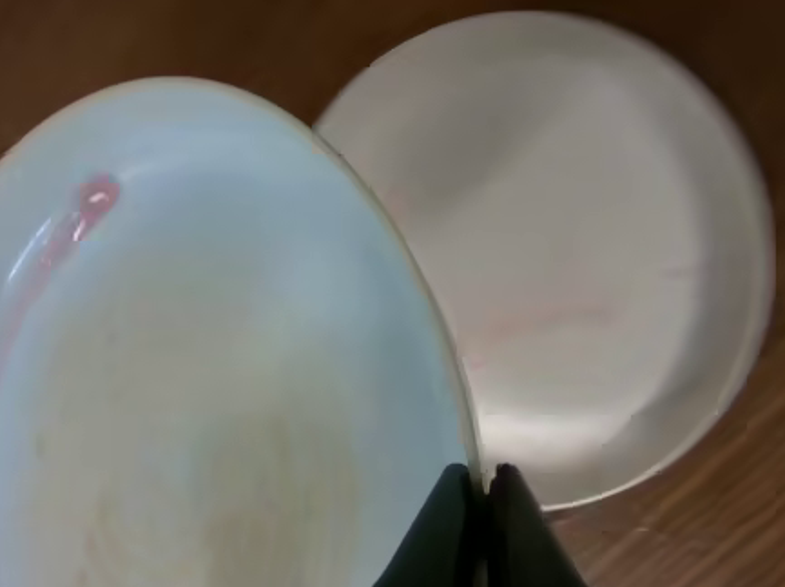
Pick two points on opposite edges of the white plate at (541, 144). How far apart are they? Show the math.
Physical size ≈ 18.3 cm
Edges: (471, 18), (687, 446)
Apparent size = √((687 - 471)² + (446 - 18)²) = 479 px
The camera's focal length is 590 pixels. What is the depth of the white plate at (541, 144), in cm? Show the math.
Depth = focal length · physical size / apparent size = 590 · 18.3 / 479 = 22.5 cm
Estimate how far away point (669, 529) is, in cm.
22.3
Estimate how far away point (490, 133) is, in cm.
23.6
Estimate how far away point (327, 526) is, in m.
0.124
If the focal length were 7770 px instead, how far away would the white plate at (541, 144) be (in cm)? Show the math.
Depth = focal length · physical size / apparent size = 7770 · 18.3 / 479 = 296.8 cm
